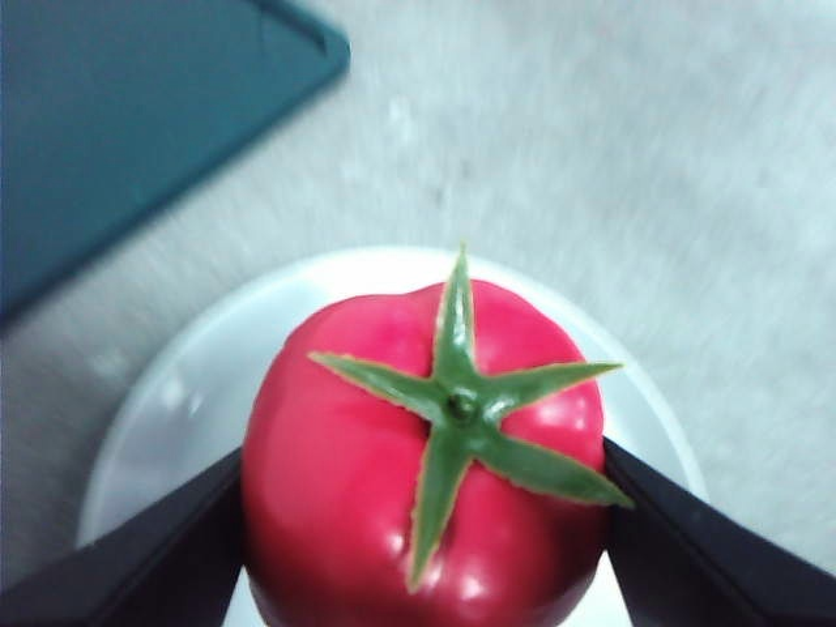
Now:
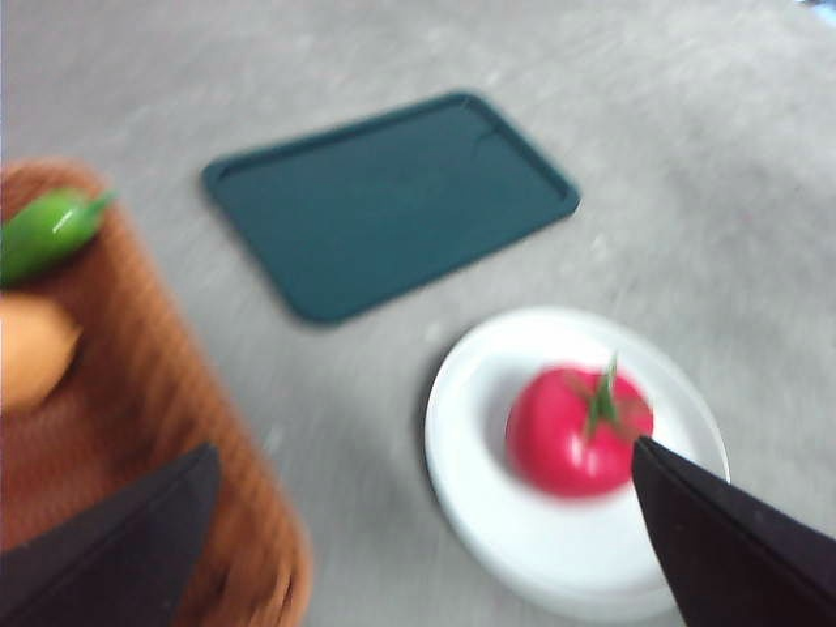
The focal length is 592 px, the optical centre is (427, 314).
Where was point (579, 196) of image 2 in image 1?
[348, 42]
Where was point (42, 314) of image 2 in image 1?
out of view
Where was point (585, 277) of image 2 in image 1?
[387, 176]
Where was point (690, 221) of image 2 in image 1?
[527, 48]
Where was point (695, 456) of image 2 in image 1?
[625, 437]
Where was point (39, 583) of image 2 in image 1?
on the gripper
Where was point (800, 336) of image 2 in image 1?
[715, 182]
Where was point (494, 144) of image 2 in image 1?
out of view
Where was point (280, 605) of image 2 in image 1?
out of view
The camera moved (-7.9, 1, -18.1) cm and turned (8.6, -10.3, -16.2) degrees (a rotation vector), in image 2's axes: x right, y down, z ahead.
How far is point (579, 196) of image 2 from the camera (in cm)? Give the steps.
Same point in image 1: (348, 42)
Lens distortion: small
Without the rotation = (348, 42) rotated by (-8.6, 10.3, 16.2) degrees = (518, 146)
Shift in x = 518 - 579 = -61 px
Pixels from centre = 518 - 427 = 91 px
Depth = (focal length * move right - pixels from centre * move ahead) / shift = (592 * (-7.9) - 91 * (-18.1)) / (-61) = (-4676.8 - (-1647.1)) / (-61) = -3029.7 / (-61) = 49.7 cm
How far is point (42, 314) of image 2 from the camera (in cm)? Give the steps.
Same point in image 1: out of view, so can't triangulate
Depth by eye ≈ 29.4 cm
